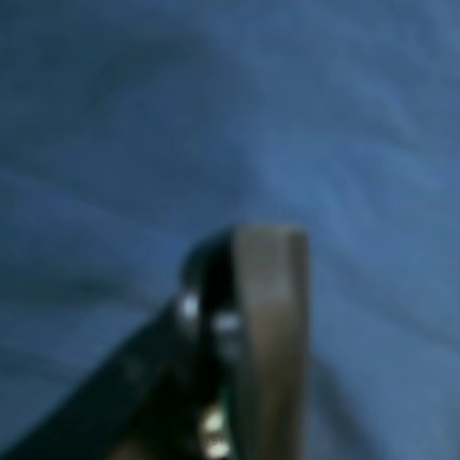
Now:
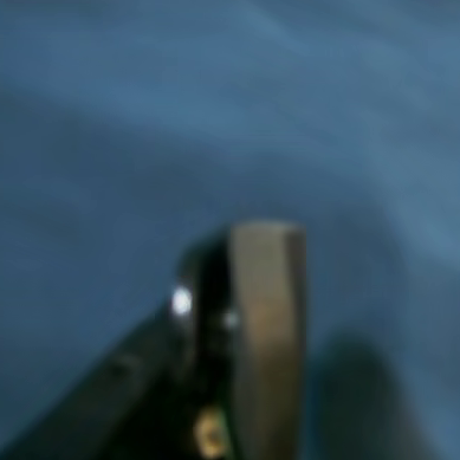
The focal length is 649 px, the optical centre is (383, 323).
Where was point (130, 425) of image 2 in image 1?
on the gripper
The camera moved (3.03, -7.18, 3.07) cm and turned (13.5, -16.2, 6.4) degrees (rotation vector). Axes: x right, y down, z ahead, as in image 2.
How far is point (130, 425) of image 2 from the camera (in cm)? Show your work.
Same point in image 1: it moves with the camera, so can't triangulate
Estimated depth ≈ 7.3 cm
